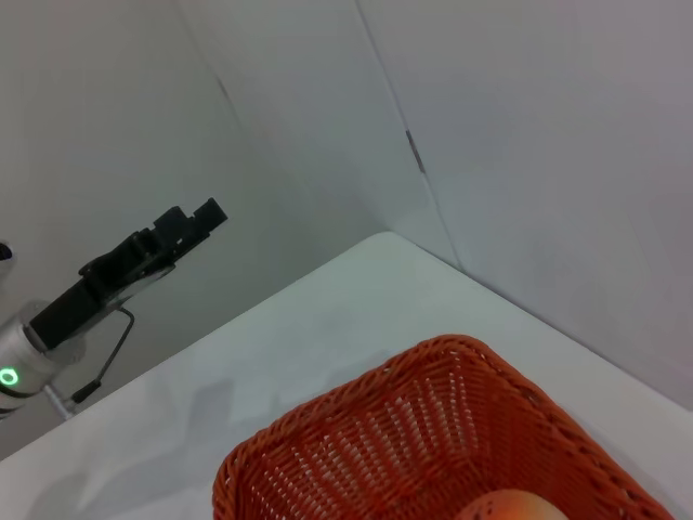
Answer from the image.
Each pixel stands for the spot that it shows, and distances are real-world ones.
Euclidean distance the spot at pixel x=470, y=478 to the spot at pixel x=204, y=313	0.837 metres
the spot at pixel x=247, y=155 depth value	1.145 metres
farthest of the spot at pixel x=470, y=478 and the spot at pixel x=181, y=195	The spot at pixel x=181, y=195
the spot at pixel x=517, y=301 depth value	0.602 metres
